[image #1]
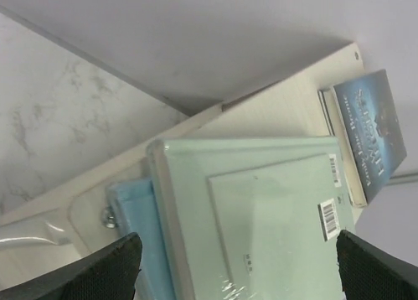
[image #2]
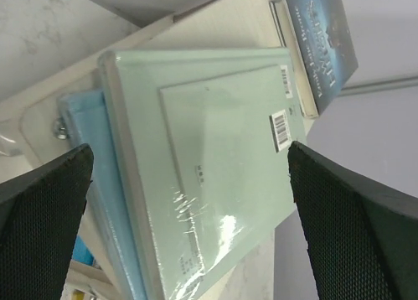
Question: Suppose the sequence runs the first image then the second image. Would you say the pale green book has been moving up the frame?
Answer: Yes

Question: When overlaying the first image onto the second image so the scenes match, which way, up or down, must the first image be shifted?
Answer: Up

